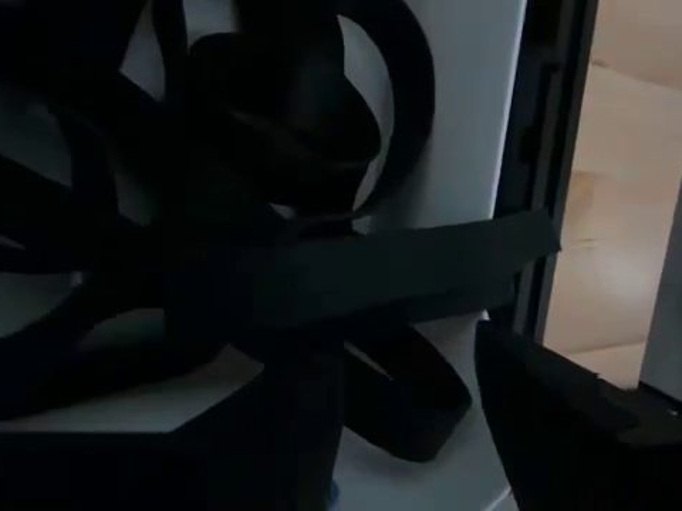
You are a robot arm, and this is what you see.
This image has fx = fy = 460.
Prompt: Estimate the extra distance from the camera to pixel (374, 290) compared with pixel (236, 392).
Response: 24 millimeters

